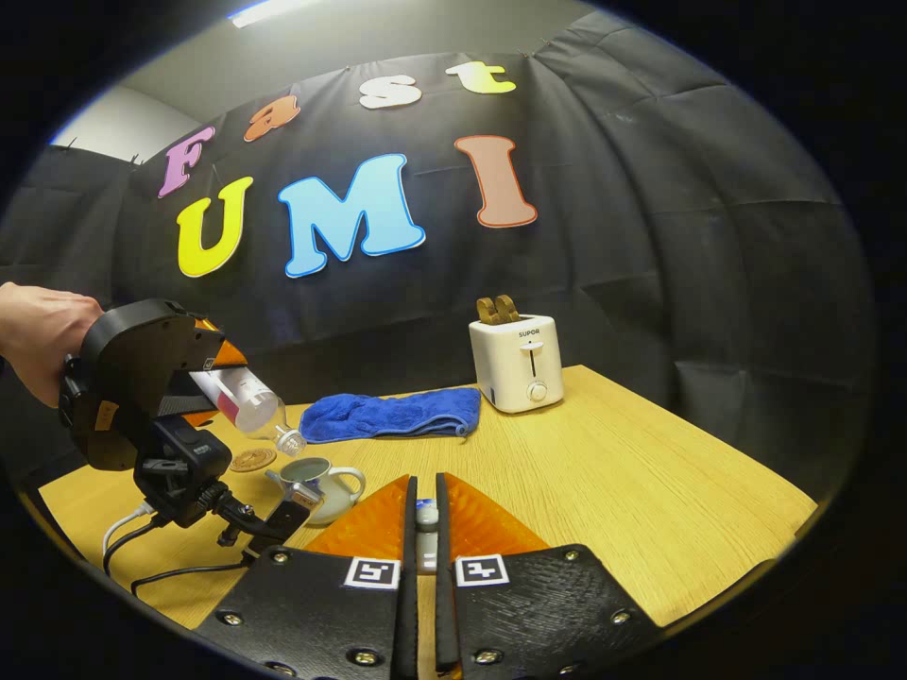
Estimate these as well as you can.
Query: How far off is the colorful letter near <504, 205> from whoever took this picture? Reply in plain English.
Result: Judging by eye, the colorful letter near <504, 205> is 0.620m from the camera.
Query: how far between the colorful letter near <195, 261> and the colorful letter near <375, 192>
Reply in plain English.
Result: In the real scene, the colorful letter near <195, 261> and the colorful letter near <375, 192> are separated by 0.582m, point to point.
